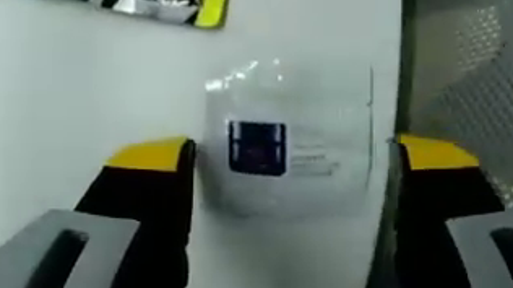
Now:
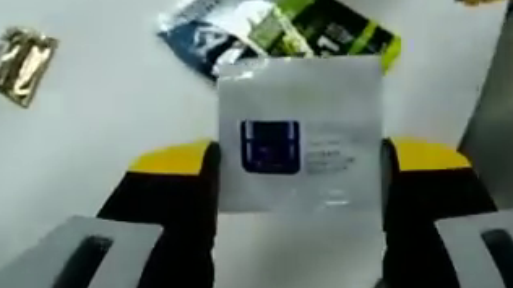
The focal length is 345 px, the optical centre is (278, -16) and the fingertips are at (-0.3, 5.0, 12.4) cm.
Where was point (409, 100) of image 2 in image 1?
out of view
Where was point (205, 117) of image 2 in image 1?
[76, 47]
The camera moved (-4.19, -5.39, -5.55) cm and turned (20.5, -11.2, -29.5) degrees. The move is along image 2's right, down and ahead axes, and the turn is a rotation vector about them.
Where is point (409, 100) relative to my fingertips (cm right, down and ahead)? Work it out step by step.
Match in image 1: out of view, so can't triangulate
Depth by eye: about 22.5 cm
Right of the camera: about 9.4 cm
Down from the camera: about 8.2 cm
Offset = (right, down, depth) - fingertips = (9.4, 8.2, 22.5) - (-0.3, 5.0, 12.4) = (9.7, 3.2, 10.1) cm
Would the fingertips close on that exact spot? no
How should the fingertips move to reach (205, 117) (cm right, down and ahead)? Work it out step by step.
Match in image 1: (76, 47)
Lens distortion: too large to triangulate
Depth by eye: about 21.0 cm
Right of the camera: about -4.8 cm
Down from the camera: about 8.7 cm
Offset = (right, down, depth) - fingertips = (-4.8, 8.7, 21.0) - (-0.3, 5.0, 12.4) = (-4.5, 3.7, 8.6) cm
Would the fingertips close on that exact spot? no
